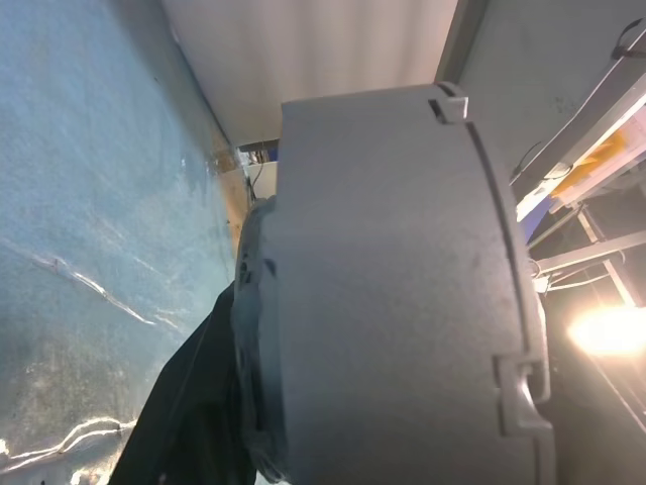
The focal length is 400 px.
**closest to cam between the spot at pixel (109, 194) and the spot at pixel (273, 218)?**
the spot at pixel (273, 218)

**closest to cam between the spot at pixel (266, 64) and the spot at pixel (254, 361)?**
the spot at pixel (254, 361)

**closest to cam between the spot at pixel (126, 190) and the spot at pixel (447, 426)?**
the spot at pixel (447, 426)

